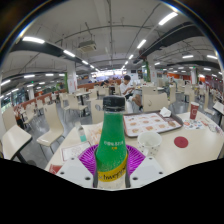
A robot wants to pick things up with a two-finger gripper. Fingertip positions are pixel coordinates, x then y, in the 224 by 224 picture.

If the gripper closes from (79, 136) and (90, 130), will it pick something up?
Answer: No

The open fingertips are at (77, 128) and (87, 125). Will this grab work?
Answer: No

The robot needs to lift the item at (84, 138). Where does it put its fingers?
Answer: [[74, 130], [84, 127]]

